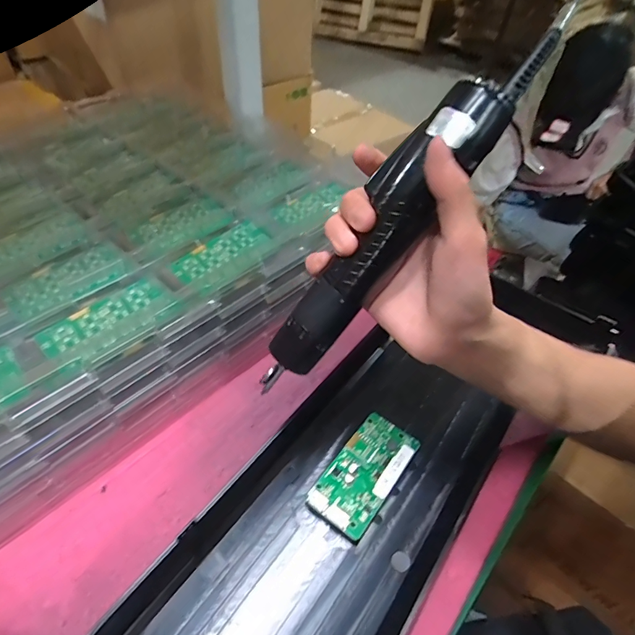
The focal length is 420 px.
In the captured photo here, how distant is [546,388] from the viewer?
27.7 centimetres

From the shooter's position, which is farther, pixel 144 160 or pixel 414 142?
pixel 144 160

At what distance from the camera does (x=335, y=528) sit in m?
0.300

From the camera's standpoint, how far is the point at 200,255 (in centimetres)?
38.4

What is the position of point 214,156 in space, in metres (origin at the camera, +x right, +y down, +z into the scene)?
(-0.123, -0.193, 0.509)

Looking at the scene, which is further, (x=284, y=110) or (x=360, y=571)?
(x=284, y=110)

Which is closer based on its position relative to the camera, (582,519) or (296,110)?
(582,519)

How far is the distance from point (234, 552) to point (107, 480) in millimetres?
113

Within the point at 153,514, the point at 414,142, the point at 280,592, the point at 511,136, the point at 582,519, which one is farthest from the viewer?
the point at 511,136

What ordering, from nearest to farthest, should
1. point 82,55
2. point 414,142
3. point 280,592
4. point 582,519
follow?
point 414,142, point 280,592, point 582,519, point 82,55

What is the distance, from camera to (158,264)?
14.77 inches

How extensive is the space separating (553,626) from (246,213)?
48.1 cm

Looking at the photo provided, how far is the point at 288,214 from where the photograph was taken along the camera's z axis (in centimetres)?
43.6

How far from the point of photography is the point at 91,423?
299 mm

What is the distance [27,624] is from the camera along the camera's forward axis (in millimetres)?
261

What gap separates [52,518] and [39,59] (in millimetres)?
1410

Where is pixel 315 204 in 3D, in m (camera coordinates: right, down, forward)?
(-0.002, -0.120, 0.449)

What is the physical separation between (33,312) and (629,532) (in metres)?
0.748

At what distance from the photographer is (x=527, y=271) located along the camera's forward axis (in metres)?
1.447

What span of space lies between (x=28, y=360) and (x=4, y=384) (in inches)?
0.91

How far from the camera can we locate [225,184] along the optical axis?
18.35 inches

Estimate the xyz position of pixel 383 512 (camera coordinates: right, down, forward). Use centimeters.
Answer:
(4.9, 14.4, 30.9)

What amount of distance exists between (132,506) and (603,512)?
610mm
